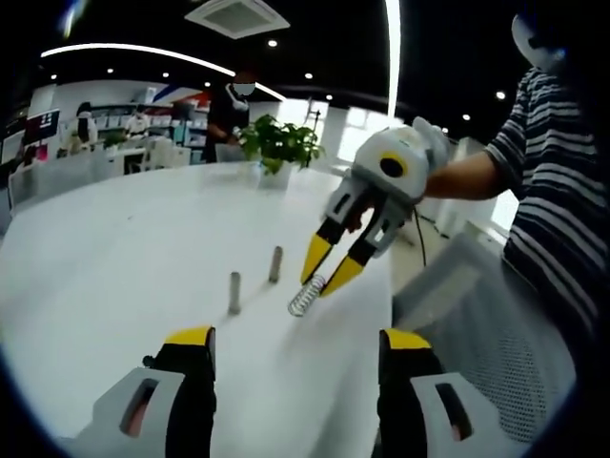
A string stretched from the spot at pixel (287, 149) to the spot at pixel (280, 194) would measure 203 mm.
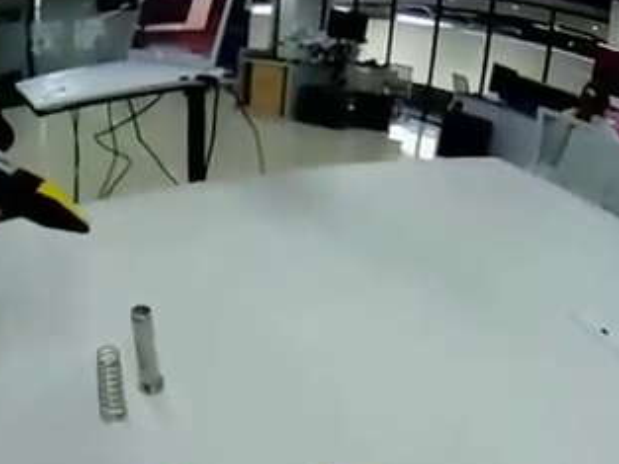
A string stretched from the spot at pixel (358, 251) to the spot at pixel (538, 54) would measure 5394 mm.
